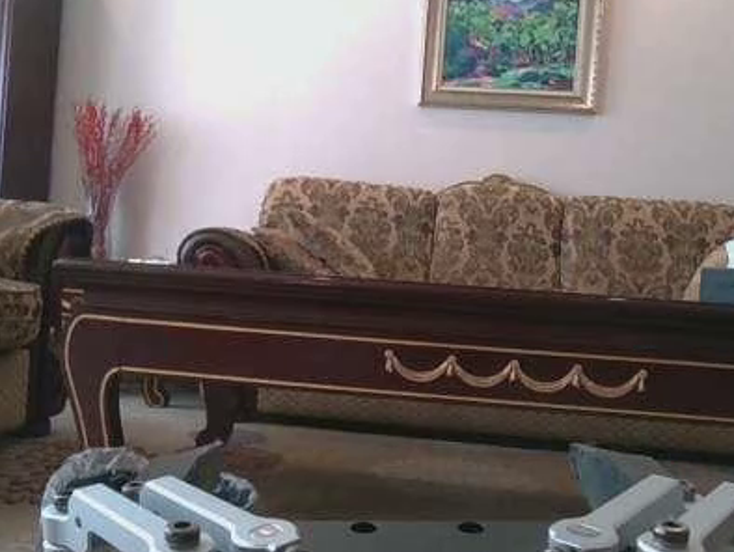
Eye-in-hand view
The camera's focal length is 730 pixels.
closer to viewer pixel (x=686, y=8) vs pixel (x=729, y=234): pixel (x=729, y=234)
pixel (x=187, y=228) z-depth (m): 3.4
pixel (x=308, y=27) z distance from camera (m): 3.4
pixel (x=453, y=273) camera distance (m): 3.0
